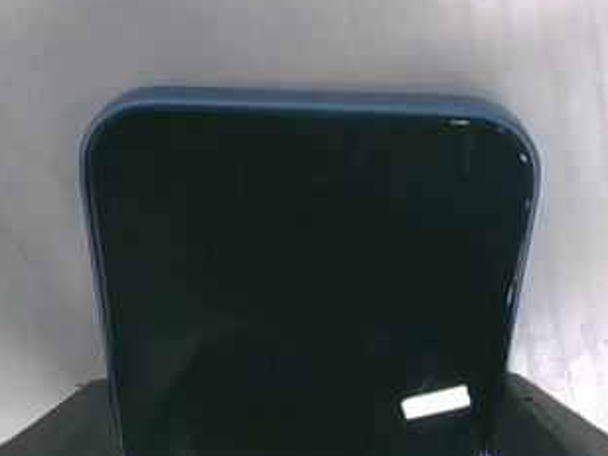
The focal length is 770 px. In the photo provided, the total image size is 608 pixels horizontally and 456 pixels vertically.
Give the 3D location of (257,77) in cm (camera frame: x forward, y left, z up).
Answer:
(12.6, 0.7, 2.4)

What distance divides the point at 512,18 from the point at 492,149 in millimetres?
20

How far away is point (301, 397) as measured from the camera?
0.140 m

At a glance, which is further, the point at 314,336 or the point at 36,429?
the point at 314,336

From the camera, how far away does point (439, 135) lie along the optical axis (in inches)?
4.71

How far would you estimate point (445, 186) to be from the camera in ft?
0.404

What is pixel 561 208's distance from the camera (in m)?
0.134

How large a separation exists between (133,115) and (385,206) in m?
0.042

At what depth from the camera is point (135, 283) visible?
131 mm

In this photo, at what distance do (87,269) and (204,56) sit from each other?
45 millimetres

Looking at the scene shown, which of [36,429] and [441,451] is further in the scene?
[441,451]

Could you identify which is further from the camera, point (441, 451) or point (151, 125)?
point (441, 451)

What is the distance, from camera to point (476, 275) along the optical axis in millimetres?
129

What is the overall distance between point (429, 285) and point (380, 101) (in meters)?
0.032

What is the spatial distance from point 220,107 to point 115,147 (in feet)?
0.058

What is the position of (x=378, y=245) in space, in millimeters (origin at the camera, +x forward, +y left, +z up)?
(127, -12, -3)

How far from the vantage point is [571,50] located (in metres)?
0.123

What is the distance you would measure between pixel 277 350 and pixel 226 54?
2.00 inches

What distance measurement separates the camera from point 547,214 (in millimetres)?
134

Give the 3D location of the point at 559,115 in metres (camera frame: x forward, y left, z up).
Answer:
(0.127, -0.042, 0.018)

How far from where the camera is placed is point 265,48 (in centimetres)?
12.4
